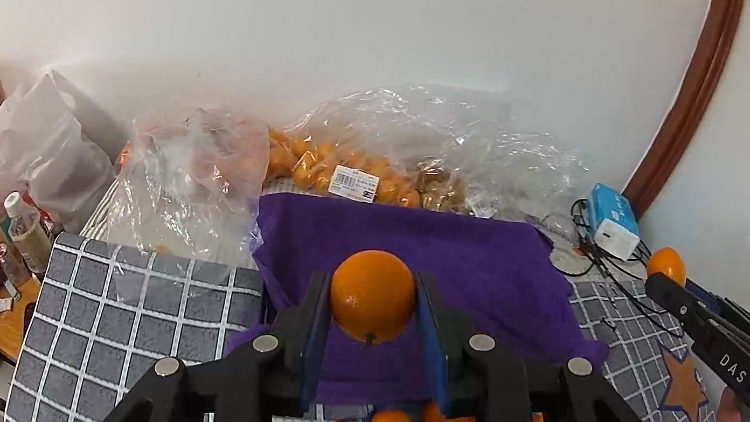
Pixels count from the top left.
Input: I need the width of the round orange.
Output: About 0.028 m.
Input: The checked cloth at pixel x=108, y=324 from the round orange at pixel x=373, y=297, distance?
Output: About 0.273 m.
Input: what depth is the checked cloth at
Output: About 0.209 m.
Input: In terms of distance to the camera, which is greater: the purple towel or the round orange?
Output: The purple towel.
